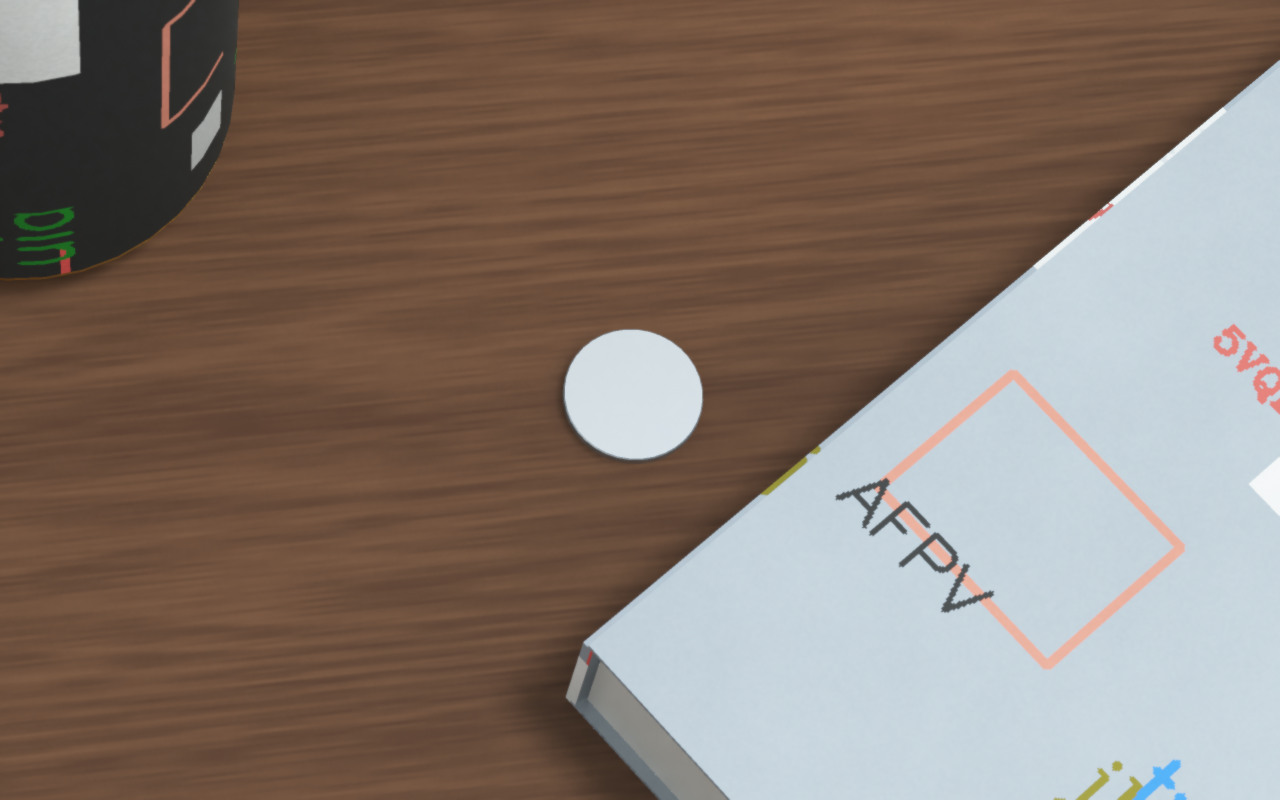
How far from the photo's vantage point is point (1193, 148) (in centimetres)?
63.7

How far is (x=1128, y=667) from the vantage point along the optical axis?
0.605 metres

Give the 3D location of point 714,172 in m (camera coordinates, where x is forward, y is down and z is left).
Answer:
(0.657, -0.036, -0.012)

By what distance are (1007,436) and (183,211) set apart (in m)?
0.133

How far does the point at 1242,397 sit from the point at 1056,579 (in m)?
0.042

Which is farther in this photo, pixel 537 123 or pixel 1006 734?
pixel 537 123

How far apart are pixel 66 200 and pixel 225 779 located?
8.8 centimetres

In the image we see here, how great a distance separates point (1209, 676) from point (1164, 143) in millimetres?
102

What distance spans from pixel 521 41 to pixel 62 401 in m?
0.094

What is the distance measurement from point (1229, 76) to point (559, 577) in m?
0.140

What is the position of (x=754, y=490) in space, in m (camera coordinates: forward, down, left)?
(0.639, 0.014, -0.018)

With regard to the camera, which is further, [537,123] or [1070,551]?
[537,123]

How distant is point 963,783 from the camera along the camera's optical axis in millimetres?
596

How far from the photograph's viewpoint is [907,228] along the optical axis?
658mm

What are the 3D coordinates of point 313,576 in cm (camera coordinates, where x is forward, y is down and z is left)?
(62.6, 2.6, 4.9)

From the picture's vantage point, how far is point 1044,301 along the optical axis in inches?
24.59

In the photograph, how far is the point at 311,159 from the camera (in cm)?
65.1

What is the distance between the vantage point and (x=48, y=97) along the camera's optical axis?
1.877ft

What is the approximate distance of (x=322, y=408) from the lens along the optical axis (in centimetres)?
63.6

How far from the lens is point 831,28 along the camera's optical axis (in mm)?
669
